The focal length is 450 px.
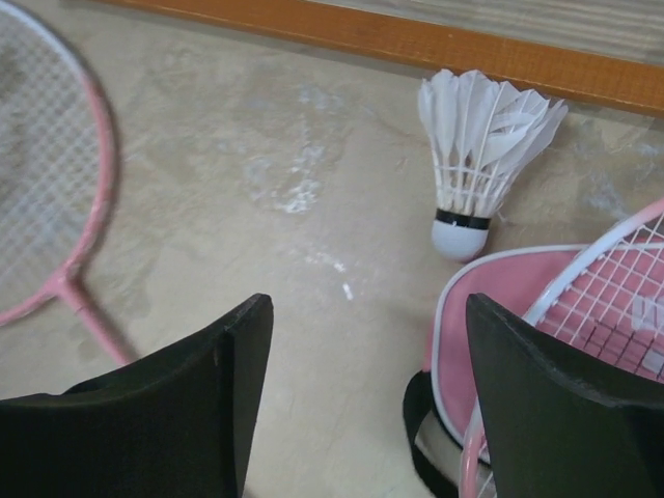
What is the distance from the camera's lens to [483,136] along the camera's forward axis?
185 mm

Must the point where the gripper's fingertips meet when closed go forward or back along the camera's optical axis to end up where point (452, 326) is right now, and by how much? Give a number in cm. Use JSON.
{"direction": "forward", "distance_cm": 5.6}

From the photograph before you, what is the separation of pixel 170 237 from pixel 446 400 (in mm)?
181

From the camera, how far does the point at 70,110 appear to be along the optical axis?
29.7cm

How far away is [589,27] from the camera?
0.219m

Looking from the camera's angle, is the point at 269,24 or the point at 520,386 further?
the point at 269,24

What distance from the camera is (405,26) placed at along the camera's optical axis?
22.4 cm

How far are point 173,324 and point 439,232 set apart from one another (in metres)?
0.162

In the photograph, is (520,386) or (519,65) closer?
(520,386)

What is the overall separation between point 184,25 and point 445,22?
0.158 meters

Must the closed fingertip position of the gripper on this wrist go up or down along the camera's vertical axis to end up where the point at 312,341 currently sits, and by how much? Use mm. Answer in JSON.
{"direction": "down", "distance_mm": 33}

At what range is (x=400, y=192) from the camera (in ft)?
0.785

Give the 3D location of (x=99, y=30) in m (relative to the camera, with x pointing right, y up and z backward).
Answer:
(-0.148, 0.139, -0.301)

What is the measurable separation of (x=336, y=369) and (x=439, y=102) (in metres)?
0.144

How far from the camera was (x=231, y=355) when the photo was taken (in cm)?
10.7

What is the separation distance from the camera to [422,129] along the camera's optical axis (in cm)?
23.9

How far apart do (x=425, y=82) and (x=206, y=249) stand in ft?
0.501

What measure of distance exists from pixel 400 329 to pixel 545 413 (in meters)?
0.156

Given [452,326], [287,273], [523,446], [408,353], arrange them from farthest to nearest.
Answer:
[287,273], [408,353], [452,326], [523,446]

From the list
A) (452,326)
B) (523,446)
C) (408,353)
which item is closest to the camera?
(523,446)

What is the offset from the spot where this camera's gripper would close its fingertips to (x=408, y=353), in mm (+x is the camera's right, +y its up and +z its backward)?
(27, -36, -82)

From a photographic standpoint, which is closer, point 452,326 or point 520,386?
point 520,386

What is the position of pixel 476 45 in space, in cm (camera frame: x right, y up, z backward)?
(7.0, 9.9, -21.3)

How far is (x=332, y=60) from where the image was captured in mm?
257

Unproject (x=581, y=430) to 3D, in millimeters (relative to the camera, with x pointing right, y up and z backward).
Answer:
(37, -27, -64)

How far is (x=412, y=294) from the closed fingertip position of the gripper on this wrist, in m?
0.089

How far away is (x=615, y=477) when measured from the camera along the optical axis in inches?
2.24
